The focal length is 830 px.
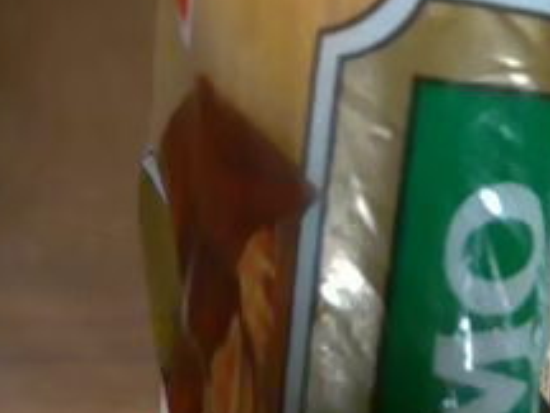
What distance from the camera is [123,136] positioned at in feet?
0.877

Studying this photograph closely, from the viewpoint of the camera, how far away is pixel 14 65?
0.267 meters

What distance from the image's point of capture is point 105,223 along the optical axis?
0.271 m

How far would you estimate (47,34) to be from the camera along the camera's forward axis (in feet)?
0.872

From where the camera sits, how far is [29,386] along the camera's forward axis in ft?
0.909

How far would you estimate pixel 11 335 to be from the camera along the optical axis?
276mm
